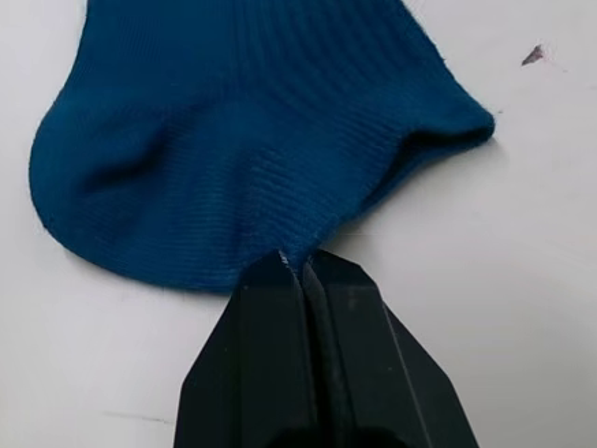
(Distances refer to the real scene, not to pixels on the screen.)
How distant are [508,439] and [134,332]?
67mm

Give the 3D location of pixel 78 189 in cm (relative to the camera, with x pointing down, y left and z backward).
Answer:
(-0.7, 4.6, -10.7)

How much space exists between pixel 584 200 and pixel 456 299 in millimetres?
31

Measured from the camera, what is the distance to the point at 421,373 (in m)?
0.068

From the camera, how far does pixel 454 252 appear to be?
0.321 feet

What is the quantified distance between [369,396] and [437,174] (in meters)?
0.052

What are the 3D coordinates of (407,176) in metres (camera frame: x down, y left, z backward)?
(-0.009, -0.020, -0.101)

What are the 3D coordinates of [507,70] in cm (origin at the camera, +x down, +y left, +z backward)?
(-3.1, -4.2, -11.0)

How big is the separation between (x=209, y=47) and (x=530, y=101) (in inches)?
2.71

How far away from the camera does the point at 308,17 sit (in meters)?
0.118

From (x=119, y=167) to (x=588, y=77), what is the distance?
0.096 meters

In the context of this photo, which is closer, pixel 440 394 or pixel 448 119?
pixel 440 394

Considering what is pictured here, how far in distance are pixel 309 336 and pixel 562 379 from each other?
4.6 centimetres

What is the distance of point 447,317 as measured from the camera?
3.69 inches

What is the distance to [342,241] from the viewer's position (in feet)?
0.322

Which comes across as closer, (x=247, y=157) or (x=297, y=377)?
(x=297, y=377)

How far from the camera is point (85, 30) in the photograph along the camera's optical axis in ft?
0.431

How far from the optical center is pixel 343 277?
8.0 cm

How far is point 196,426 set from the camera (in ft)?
0.198

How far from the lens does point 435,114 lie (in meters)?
0.104

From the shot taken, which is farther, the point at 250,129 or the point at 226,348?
the point at 250,129
